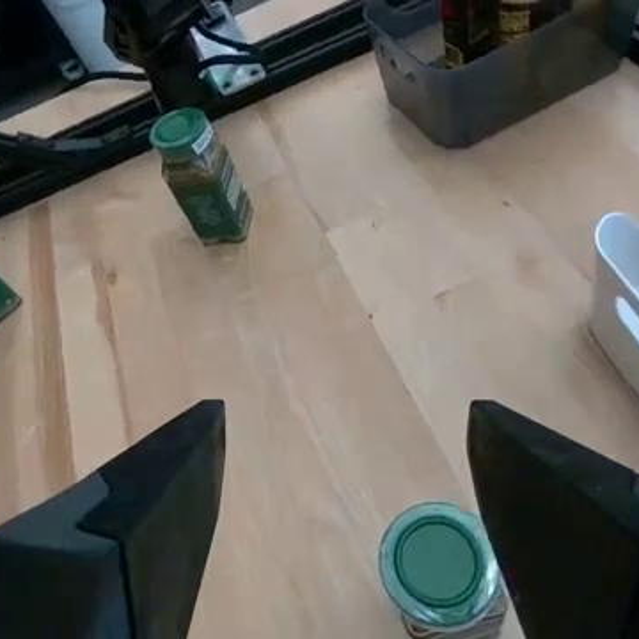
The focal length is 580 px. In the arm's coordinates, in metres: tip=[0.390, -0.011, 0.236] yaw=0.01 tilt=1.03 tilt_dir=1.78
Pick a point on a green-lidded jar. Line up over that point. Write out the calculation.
Green-lidded jar: pixel (435, 560)
Where the gripper would land: (434, 576)
Gap right in the image ≈ 0.001 m
Gap up in the image ≈ 0.006 m
Image right, in the arm's axes = (cos(yaw), sin(yaw)) = (cos(0.01), sin(0.01)) = (1.000, 0.010)
Image up, in the arm's axes = (-sin(yaw), cos(yaw)) = (-0.010, 1.000)
Move = gap right · image right + gap up · image up = 0.001 · (1.000, 0.010) + 0.006 · (-0.010, 1.000) = (0.001, 0.006) m
Goal = tip + move = (0.390, -0.011) + (0.001, 0.006) = (0.391, -0.005) m
Distance to move = √(0.001² + 0.006²) = 0.006 m
Lined up to begin with (within 0.02 m)? 0.006 < 0.02, so yes
